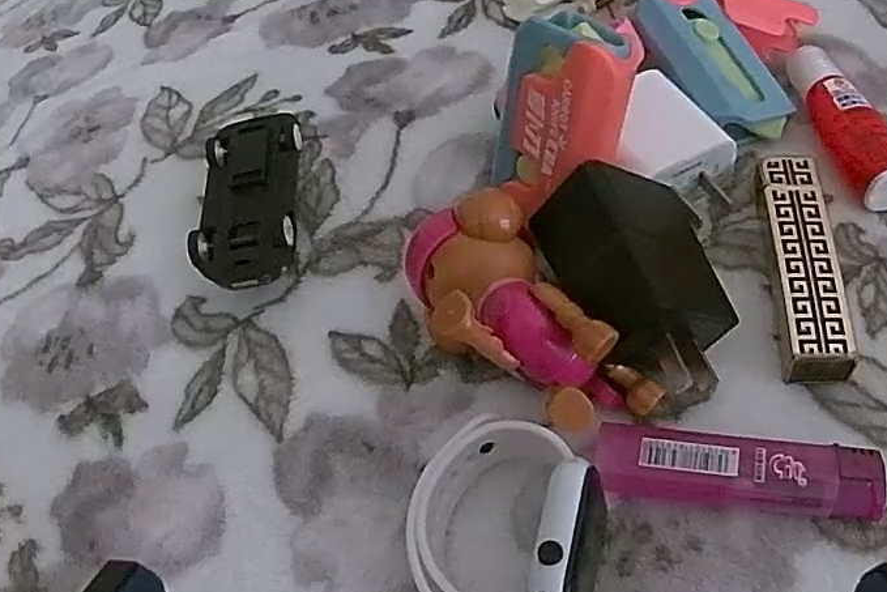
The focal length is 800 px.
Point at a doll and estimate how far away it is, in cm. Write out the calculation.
Pixel: (469, 258)
Opposite edges: (431, 215), (595, 424)
Span in the image = √((595 − 431)² + (424 − 215)²) = 266 px
Actual span ≈ 7.5 cm
Depth = focal length × actual span ÷ span in the image = 800 × 7.5 ÷ 266 = 22.6 cm
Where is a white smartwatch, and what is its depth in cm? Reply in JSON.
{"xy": [571, 523], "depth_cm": 17.7}
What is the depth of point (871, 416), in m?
0.217
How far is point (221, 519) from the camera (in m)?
0.221
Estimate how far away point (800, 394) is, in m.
0.224
